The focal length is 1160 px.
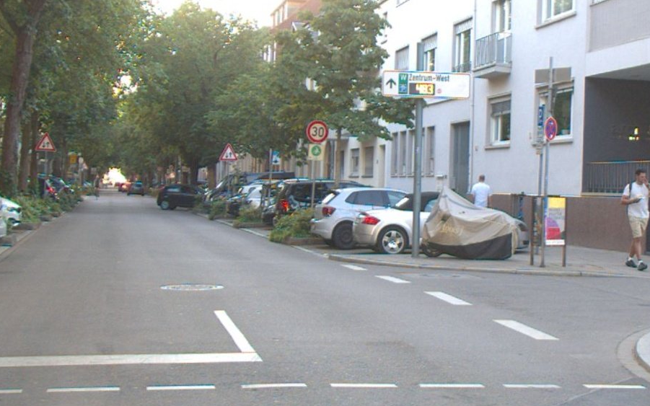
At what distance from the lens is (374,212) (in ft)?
83.7

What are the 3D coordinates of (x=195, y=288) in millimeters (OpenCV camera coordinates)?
(-1743, 1106, 15950)

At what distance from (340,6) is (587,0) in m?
6.56

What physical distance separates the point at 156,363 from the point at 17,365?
1.10 metres

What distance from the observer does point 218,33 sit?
6502cm

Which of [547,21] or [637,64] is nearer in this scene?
[637,64]

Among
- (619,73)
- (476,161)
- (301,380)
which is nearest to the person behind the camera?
(301,380)

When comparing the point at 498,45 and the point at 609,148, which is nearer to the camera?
the point at 609,148

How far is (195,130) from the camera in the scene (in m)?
63.5

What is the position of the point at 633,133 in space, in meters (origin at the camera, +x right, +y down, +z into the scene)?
(7.63, -1.66, 28.42)

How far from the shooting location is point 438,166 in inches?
1632

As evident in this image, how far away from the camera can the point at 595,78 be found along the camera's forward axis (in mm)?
28317

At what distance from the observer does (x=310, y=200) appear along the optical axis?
34.2 meters

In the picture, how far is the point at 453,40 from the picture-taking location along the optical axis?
39.9 m

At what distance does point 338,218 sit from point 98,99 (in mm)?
23990

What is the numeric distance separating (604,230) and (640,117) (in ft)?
10.8

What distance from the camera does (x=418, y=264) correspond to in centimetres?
2193

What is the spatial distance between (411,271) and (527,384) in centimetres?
1131

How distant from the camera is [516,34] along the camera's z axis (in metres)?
33.4

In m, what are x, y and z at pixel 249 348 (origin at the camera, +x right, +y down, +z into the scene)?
(-0.67, 1.25, 10.60)

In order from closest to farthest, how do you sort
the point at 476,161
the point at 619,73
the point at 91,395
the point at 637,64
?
the point at 91,395 < the point at 637,64 < the point at 619,73 < the point at 476,161

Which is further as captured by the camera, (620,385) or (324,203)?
(324,203)

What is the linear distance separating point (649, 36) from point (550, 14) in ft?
22.1
